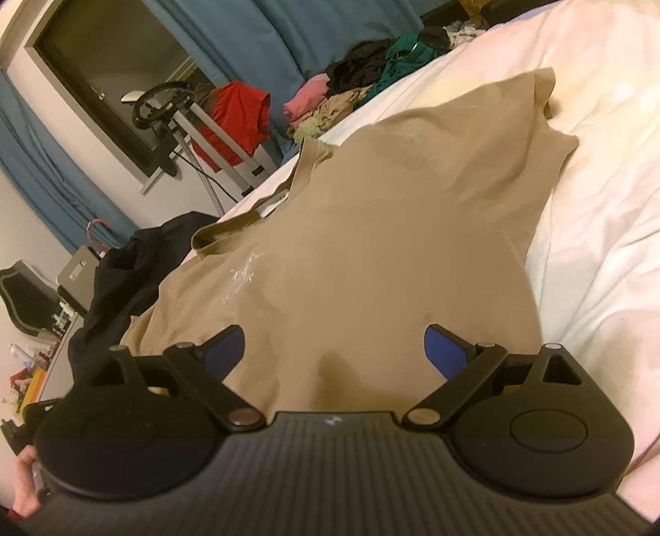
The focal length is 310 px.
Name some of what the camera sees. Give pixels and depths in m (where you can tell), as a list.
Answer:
- white sheet (598, 124)
- dark navy garment (120, 280): 0.437 m

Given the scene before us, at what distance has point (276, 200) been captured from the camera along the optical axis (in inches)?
16.43

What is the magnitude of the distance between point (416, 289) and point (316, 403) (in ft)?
0.310

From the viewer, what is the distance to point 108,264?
43.5 centimetres

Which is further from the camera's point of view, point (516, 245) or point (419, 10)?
point (419, 10)

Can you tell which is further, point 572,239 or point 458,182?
point 458,182

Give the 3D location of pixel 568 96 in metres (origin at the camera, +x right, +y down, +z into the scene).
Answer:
(0.234, -0.161, 0.209)

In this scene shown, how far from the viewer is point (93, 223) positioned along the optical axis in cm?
141.8

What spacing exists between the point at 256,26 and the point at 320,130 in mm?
625

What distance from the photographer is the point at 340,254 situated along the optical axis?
0.789ft

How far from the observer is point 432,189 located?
0.731ft

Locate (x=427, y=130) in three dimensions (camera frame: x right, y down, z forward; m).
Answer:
(0.085, -0.117, 0.258)

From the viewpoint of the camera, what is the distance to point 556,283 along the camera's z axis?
138mm

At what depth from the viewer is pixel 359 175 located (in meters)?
0.275

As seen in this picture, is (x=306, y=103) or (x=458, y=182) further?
(x=306, y=103)

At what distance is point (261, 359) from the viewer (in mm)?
215

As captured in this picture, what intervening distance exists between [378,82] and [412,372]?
1.060 meters

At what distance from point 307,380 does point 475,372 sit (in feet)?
0.449
